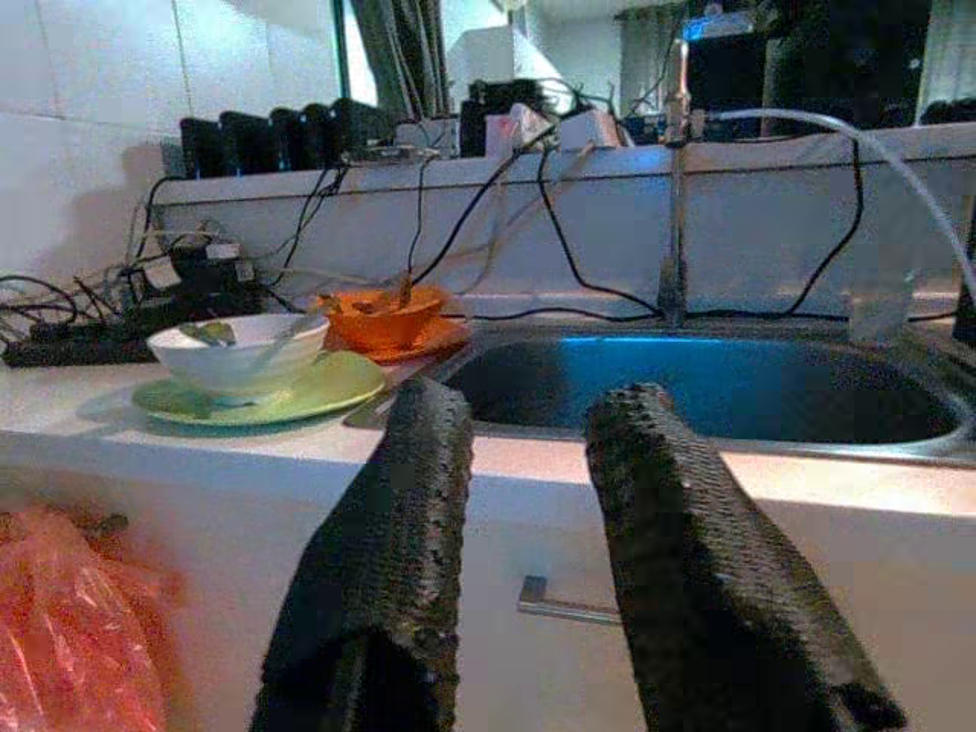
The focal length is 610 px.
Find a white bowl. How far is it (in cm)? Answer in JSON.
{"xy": [249, 372], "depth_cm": 53.8}
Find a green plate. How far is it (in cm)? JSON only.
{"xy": [340, 380], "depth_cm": 61.9}
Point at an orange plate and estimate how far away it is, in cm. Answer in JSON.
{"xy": [443, 334], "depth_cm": 79.7}
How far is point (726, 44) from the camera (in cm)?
85.3
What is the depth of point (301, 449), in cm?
47.3
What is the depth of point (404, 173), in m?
0.90
